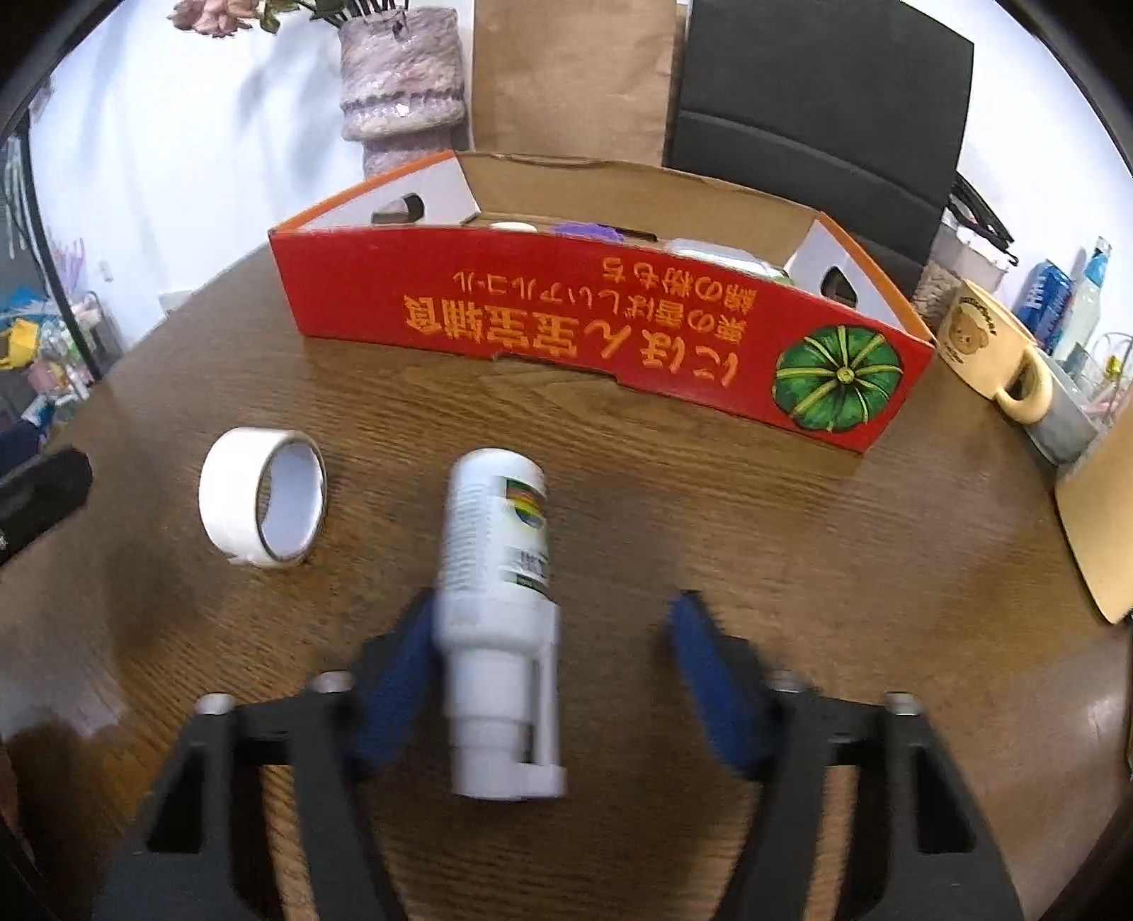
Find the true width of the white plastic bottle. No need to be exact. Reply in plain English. 0.03m
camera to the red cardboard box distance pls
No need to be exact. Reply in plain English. About 0.17m.
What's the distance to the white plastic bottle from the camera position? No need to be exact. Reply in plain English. The depth is 0.10m.
